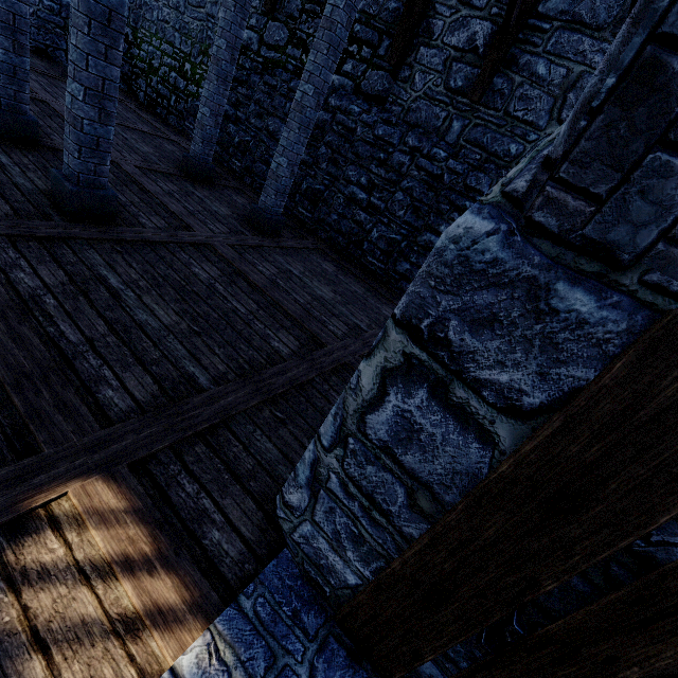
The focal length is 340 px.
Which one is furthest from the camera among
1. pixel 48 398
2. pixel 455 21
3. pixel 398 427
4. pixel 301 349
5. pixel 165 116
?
pixel 165 116

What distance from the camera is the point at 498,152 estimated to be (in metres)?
6.57

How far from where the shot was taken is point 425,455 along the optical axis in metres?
1.46

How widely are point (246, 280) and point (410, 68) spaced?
6.01 metres

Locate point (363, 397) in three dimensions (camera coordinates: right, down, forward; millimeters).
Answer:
(117, 276, 1592)

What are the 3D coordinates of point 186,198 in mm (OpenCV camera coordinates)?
(-2952, -2725, 6582)

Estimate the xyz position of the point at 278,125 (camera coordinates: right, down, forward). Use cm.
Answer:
(-157, -551, 875)

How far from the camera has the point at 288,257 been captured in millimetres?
6500

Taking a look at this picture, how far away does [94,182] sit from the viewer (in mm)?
4246

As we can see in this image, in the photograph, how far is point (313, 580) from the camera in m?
2.04

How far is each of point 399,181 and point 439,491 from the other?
7.23m

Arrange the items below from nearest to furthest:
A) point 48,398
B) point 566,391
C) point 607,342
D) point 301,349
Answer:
point 607,342 → point 566,391 → point 48,398 → point 301,349

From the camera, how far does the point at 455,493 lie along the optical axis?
1.42m

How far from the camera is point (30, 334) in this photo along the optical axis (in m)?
2.62

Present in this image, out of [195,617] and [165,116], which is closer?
[195,617]

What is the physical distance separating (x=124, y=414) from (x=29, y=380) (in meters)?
0.64

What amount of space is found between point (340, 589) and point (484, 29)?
349 inches

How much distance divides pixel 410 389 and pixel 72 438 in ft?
7.12

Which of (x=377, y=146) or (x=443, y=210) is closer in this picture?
(x=443, y=210)

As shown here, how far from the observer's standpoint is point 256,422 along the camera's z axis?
2982mm

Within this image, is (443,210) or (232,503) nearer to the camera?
(232,503)

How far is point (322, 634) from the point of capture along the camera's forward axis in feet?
6.31

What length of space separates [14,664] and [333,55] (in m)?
7.47
